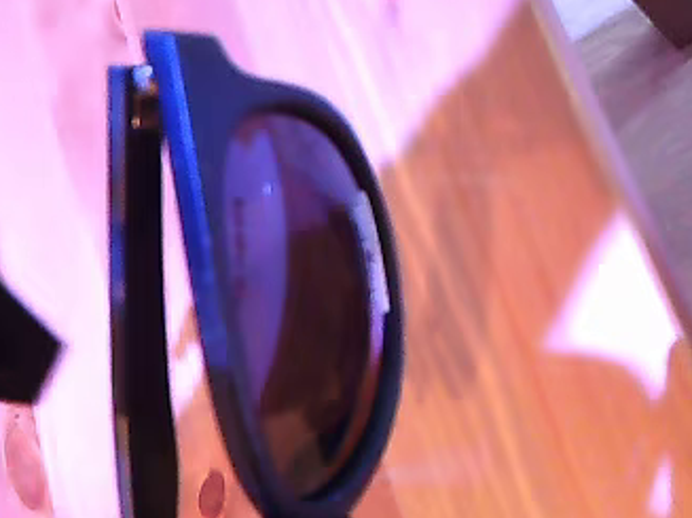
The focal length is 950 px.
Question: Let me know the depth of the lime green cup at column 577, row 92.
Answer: not found

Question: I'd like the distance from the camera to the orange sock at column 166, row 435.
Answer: not in the image

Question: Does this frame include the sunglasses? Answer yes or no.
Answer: yes

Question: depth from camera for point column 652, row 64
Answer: 989 mm

